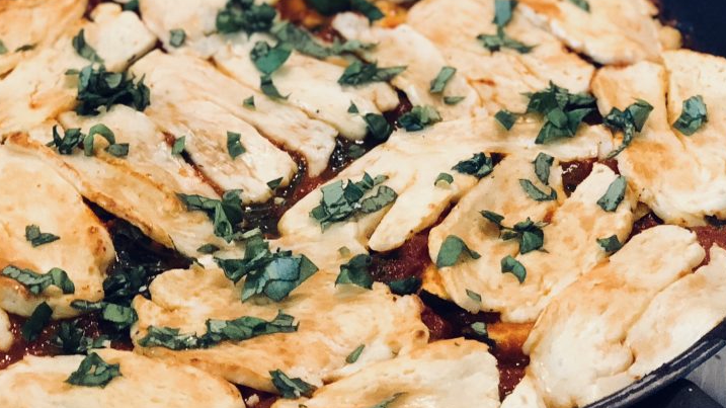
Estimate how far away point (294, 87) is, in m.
0.41
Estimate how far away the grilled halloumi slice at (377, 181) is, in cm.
38.3
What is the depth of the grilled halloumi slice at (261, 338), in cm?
34.8
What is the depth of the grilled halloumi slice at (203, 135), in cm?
39.6
